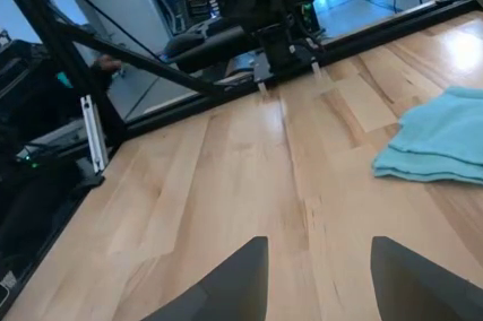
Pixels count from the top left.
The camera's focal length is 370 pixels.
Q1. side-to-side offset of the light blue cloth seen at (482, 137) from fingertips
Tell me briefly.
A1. Around 16.6 cm to the right.

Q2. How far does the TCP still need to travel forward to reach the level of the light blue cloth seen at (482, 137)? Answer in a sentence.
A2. It's 23.3 cm.

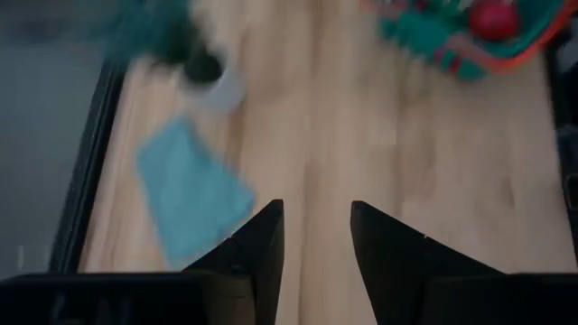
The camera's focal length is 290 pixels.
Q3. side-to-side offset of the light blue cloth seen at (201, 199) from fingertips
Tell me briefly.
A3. Around 15.5 cm to the left.

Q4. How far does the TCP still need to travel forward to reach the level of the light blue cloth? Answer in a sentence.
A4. It's 32.4 cm.

